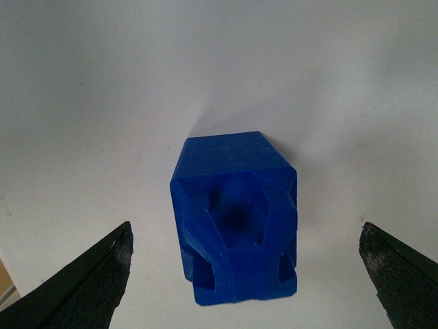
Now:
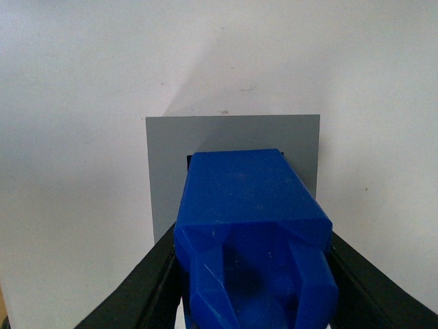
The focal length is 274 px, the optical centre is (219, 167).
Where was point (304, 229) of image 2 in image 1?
on the gripper
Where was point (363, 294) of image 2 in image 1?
on the gripper
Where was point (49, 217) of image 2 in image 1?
out of view
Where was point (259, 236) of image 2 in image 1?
moved
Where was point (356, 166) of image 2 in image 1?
out of view
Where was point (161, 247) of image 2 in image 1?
on the gripper
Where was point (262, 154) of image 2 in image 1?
moved
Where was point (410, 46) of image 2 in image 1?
out of view
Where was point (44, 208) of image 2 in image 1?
out of view
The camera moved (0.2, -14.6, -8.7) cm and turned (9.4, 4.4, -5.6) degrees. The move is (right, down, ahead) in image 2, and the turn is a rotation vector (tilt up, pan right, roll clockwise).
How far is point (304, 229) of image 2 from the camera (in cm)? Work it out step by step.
Same point in image 1: it moves with the camera, so can't triangulate
Depth ≈ 7.2 cm
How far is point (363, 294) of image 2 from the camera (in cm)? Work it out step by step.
Same point in image 1: it moves with the camera, so can't triangulate
Depth ≈ 6.7 cm
